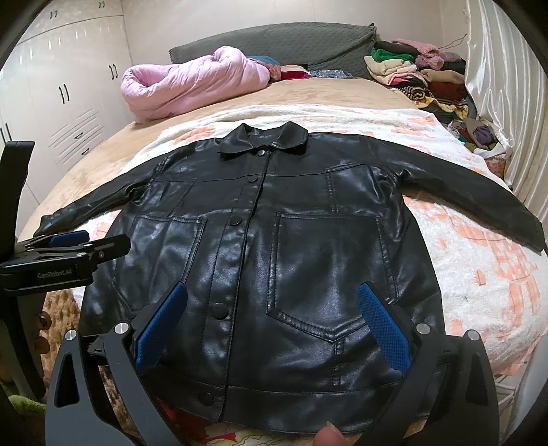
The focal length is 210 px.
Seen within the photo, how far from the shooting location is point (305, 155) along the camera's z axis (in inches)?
14.45

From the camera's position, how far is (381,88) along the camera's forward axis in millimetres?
1024

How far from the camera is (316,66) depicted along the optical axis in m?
1.471

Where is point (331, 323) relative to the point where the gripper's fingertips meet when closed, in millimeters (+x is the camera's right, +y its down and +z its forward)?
(51, 50, 37)

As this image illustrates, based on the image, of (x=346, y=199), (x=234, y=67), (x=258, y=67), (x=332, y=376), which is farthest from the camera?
(x=258, y=67)

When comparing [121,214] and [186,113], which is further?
[186,113]

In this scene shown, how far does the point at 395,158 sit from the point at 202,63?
1073 mm

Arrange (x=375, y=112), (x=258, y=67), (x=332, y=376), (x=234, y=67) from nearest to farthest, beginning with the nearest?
(x=332, y=376), (x=375, y=112), (x=234, y=67), (x=258, y=67)

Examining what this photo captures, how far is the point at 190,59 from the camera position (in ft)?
4.969

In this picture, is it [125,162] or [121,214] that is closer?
[121,214]

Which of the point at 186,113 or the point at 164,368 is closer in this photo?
the point at 164,368

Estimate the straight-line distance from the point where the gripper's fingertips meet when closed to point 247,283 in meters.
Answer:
0.079

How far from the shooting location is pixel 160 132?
712 millimetres

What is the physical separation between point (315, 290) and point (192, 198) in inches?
8.83

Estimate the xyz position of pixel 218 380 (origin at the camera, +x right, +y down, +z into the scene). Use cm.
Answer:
(-4.8, 13.7, 14.3)

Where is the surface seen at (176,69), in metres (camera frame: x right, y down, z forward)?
(-0.495, -0.801, 0.784)

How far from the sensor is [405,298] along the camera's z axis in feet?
0.523

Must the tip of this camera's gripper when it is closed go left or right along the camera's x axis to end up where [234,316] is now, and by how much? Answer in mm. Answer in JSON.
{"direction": "left", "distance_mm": 37}

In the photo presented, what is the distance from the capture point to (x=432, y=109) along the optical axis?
1.043 metres

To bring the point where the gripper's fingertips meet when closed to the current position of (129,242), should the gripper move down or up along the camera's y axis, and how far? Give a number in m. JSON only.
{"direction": "up", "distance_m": 0.023}

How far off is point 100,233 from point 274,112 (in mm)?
579

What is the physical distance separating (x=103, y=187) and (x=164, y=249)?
0.345 meters

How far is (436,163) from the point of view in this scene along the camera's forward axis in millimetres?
282

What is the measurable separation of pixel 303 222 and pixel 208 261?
11.8cm

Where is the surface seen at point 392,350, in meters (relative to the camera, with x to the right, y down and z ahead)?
(0.051, 0.053, 0.067)

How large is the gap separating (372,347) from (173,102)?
1.212 metres

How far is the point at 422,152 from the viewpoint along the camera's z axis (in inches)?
12.54
